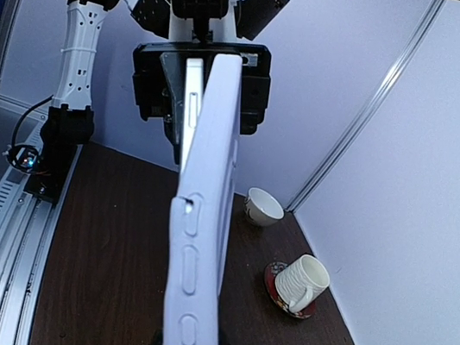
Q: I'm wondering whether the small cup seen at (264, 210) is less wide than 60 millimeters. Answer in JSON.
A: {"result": false}
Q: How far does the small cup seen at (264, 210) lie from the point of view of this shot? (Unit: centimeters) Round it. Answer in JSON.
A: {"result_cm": 79}
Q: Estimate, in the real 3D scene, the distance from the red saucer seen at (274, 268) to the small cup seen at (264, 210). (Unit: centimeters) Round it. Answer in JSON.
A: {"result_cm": 19}
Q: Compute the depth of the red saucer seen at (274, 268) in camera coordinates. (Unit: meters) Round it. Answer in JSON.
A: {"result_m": 0.64}
